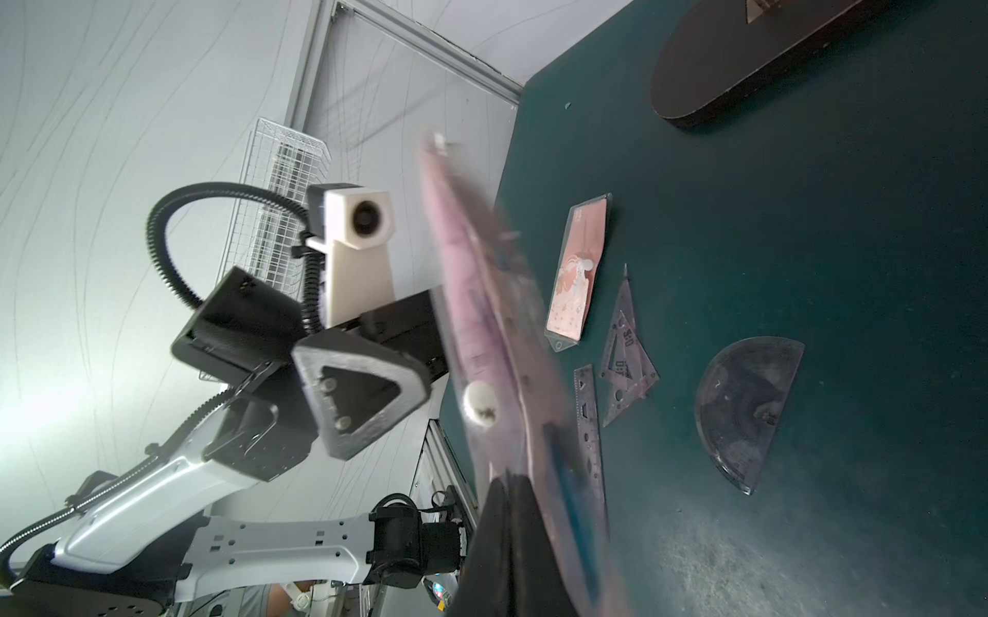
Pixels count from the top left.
Hooking the protractor and towing it rightward across the picture would take it which way, away from the centre or toward the centre?
A. toward the centre
B. away from the centre
Answer: B
A time-of-flight sensor at the camera times light round trips. Which gives the shorter round trip: the protractor or the pink card near (x=580, y=272)?
A. the protractor
B. the pink card
Answer: A
In a coordinate system for this image where y increases upward, would the protractor get a lower y value than the pink card near (x=580, y=272)?
A. no
B. yes
Answer: B
Towing the pink card near (x=580, y=272) and the protractor away from the lens together, is the pink card near (x=580, y=272) the trailing one?
A. no
B. yes
Answer: A
After rotating the image 180 degrees, would the protractor be shown lower than the pink card near (x=580, y=272)?
A. yes
B. no
Answer: B
Someone meant to say 'the right one' of the protractor and the pink card near (x=580, y=272), as the camera sees them, but said 'the left one' by mistake. Which did they intend, the protractor or the pink card near (x=580, y=272)?
A. the protractor
B. the pink card
Answer: A
